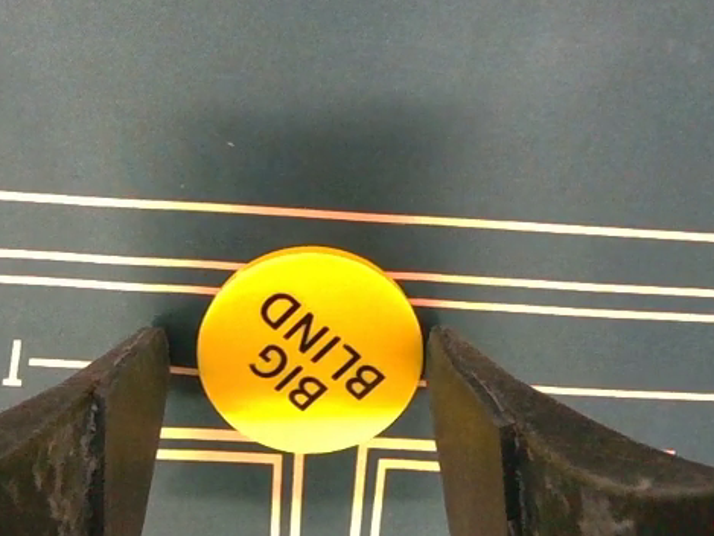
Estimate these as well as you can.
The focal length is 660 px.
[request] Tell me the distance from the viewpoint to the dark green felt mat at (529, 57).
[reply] Looks like 131 mm.
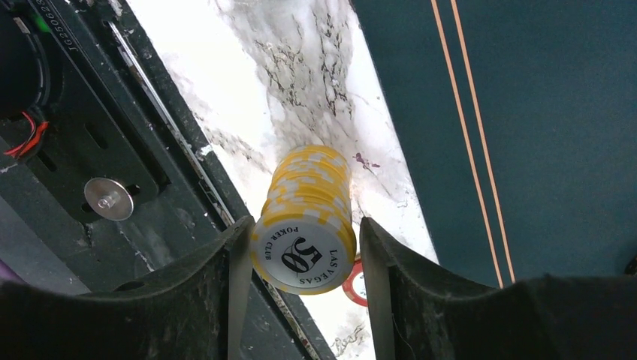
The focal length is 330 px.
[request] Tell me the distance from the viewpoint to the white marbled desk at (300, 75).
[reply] Looks like 156 mm.
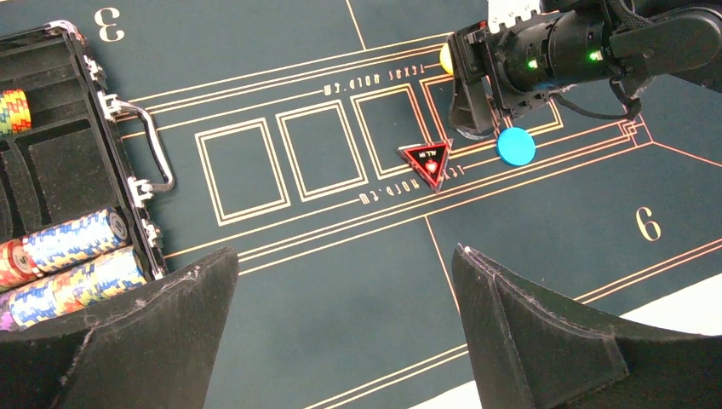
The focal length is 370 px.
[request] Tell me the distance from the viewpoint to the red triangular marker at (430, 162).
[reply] Looks like 437 mm.
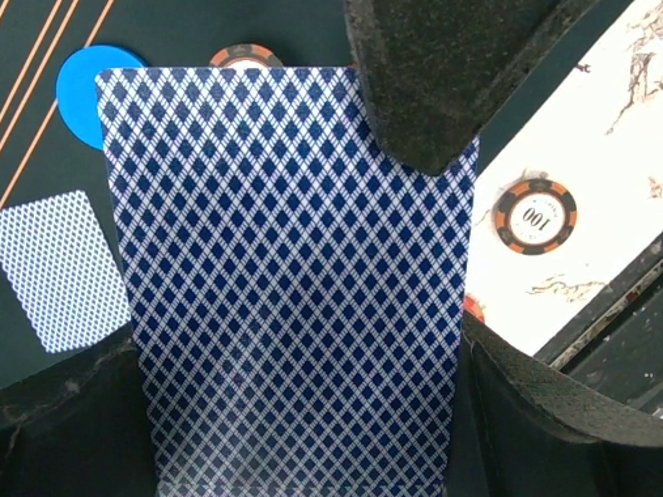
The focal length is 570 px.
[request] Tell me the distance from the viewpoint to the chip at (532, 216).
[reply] Looks like 281 mm.
